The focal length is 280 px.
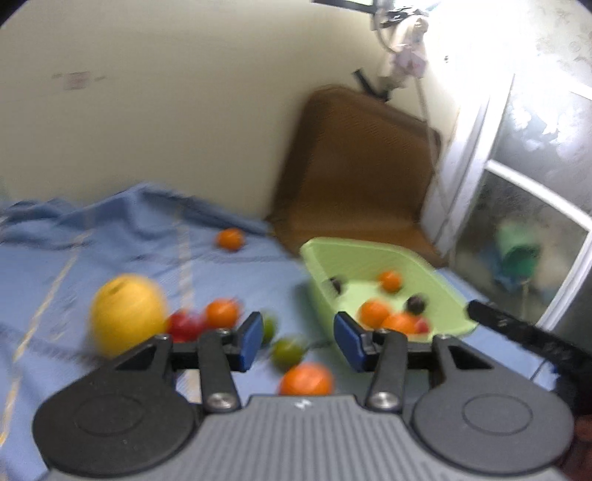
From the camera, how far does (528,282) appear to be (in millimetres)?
451

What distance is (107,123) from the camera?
0.281 metres

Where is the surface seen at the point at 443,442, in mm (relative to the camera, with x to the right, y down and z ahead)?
(30, 40, 43)

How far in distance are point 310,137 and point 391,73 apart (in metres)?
0.189

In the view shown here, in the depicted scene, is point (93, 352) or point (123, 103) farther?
point (123, 103)

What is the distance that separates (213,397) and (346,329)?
0.074 metres

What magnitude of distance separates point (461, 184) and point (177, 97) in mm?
631

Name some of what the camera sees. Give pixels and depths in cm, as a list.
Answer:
- green fruit (286, 351): 20.8 cm
- light green basket (355, 255): 35.3 cm
- brown cushion (363, 158): 46.0 cm
- big yellow fruit (125, 313): 15.6 cm
- red fruit (183, 326): 19.7 cm

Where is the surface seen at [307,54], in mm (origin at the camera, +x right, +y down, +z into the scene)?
(7, -309, 344)

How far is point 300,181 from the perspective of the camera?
0.446m

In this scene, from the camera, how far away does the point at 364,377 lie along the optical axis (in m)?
0.224

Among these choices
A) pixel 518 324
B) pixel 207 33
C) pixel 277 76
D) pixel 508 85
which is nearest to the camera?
pixel 518 324

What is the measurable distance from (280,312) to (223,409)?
22.0 cm

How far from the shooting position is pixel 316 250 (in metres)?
0.331

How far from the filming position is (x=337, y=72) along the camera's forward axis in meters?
0.378

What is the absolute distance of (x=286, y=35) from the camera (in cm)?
31.6

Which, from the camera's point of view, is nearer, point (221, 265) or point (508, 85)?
point (221, 265)

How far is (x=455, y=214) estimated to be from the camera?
60.9 cm
